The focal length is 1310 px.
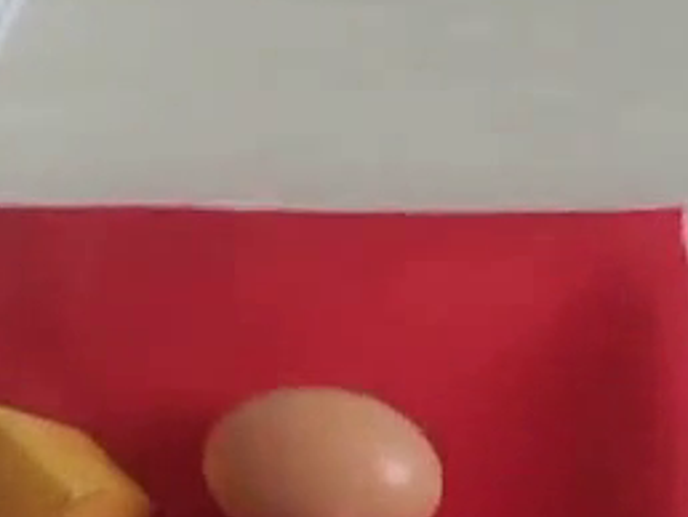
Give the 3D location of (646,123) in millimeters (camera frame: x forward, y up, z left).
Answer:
(407, 41, -93)

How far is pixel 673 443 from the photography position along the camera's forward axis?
329 millimetres

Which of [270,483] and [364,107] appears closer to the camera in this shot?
[270,483]

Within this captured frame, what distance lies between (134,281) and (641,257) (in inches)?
5.51

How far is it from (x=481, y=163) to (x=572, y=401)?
91 millimetres

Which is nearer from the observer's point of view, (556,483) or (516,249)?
(556,483)

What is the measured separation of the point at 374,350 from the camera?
0.35 m

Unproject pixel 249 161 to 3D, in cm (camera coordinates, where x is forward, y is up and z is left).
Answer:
(40.2, 2.9, 2.9)

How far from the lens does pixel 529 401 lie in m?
0.34

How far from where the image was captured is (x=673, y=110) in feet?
1.34

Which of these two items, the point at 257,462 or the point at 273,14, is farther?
the point at 273,14

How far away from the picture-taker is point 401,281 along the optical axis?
0.36 metres

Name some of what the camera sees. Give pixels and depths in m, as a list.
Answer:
- egg (324,473): 0.304 m

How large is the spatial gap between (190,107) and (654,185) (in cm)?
14.4

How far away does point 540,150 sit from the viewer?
40.2cm

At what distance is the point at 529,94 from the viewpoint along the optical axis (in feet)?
1.36

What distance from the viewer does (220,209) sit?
0.38 metres

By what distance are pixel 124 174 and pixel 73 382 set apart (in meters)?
0.07
